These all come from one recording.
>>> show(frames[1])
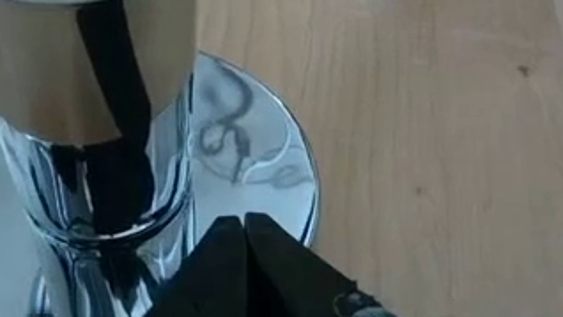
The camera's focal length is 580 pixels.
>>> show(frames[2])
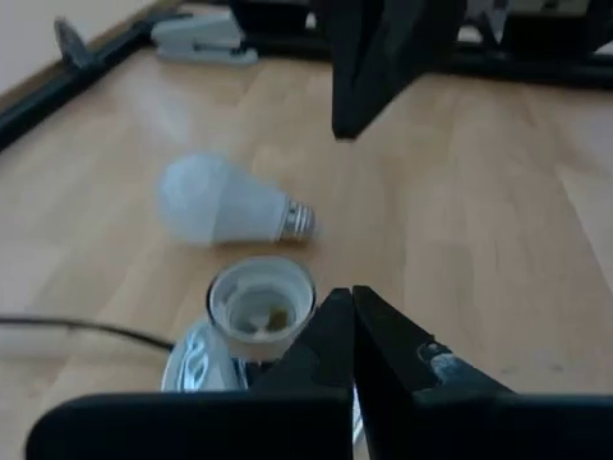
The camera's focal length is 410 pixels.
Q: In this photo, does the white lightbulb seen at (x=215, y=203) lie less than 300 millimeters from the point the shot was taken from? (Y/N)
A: Y
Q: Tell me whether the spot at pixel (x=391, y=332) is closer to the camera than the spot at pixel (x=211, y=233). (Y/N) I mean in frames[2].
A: Y
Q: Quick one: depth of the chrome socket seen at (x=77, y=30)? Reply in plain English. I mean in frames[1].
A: Roughly 77 millimeters.
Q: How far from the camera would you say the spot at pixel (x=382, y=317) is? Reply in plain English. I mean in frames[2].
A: It's about 85 millimeters away.
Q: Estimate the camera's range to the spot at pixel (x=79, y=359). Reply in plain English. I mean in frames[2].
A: Roughly 202 millimeters from the viewpoint.
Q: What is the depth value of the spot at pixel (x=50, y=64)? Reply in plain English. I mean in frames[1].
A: The camera is 80 millimeters from the spot at pixel (x=50, y=64).
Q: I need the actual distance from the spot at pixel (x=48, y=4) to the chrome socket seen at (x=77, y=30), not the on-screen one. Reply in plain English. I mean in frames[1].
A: Just about 6 millimeters.
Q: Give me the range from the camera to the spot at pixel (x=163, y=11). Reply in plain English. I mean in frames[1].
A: Close to 82 millimeters.
